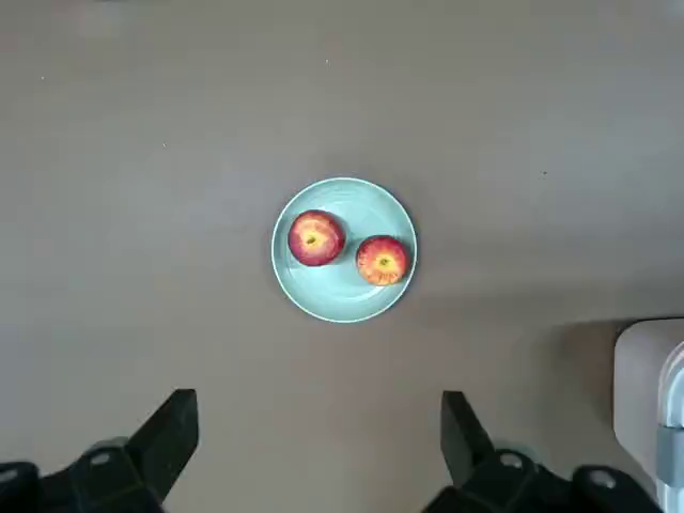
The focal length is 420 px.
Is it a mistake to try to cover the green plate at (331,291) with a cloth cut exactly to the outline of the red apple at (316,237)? yes
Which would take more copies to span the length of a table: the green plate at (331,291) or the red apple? the red apple
